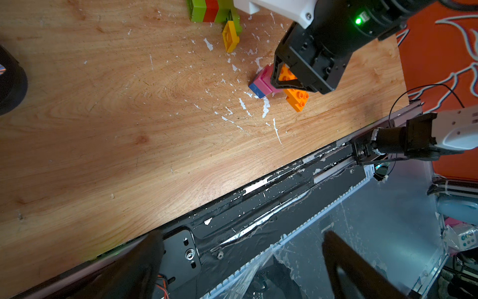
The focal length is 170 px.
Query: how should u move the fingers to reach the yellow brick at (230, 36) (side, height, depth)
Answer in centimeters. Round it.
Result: 2 cm to the left, 11 cm up, 24 cm forward.
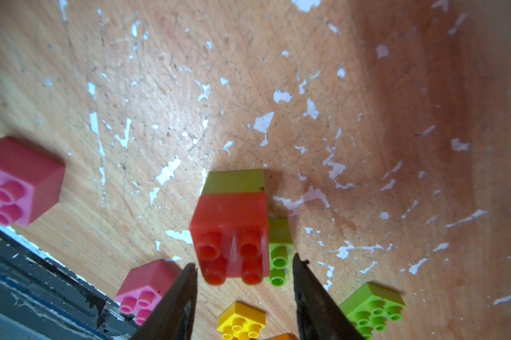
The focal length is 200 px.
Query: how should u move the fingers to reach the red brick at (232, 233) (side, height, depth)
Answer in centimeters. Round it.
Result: 1 cm to the left, 3 cm up, 1 cm back.
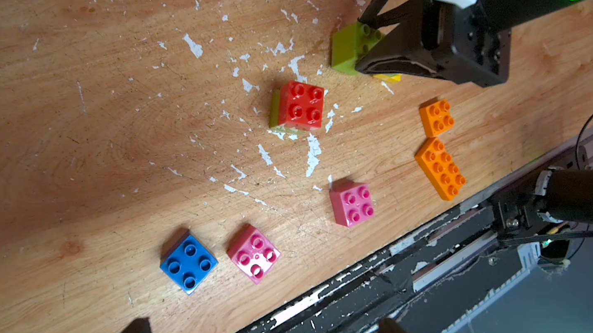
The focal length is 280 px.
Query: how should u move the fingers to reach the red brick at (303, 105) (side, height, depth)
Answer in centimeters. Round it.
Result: 3 cm to the right, 3 cm up, 16 cm forward.
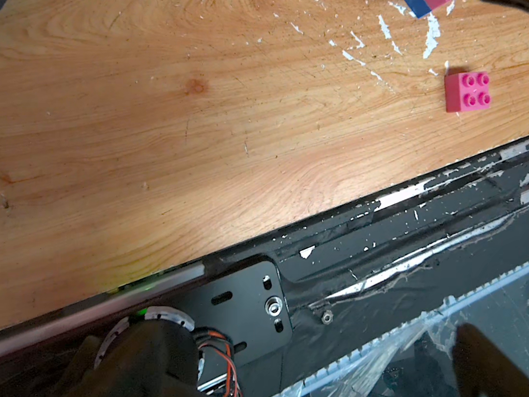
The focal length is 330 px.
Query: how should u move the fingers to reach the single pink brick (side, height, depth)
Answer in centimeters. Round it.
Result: 14 cm to the right, 1 cm up, 22 cm forward.
